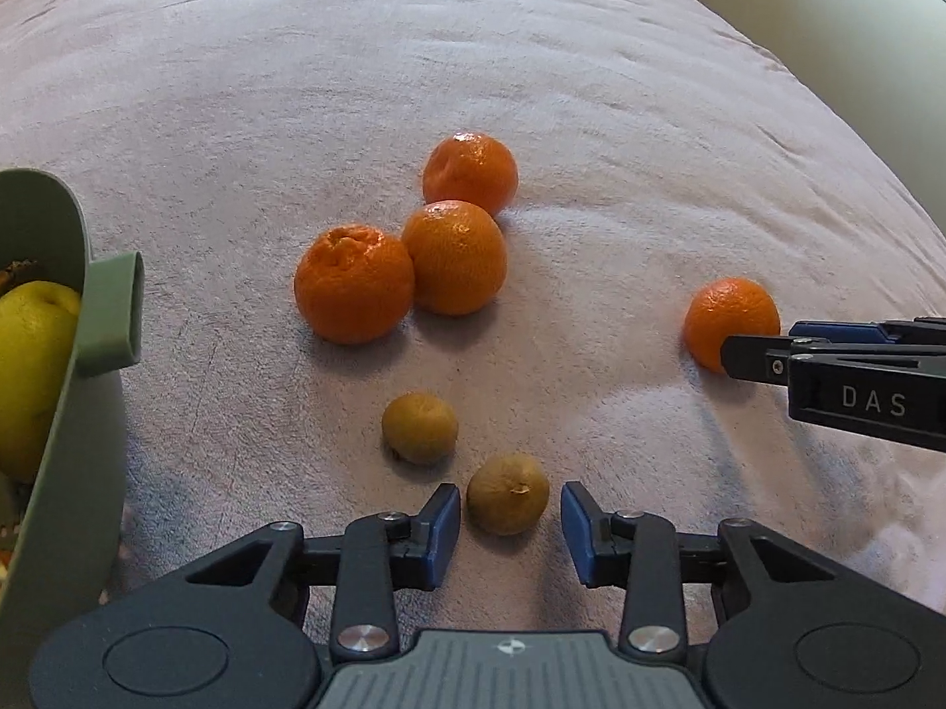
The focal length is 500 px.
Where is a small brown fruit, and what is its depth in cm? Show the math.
Position in the image: (508, 493)
Opposite edges: (508, 454), (508, 536)
Apparent span = 536 - 454 = 82 px
Actual span: about 2.8 cm
Distance from the camera = focal length * actual span / apparent span = 500 * 2.8 / 82 = 17.1 cm
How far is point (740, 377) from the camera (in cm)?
19.1
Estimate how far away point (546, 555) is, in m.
0.166
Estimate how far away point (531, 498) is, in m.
0.157
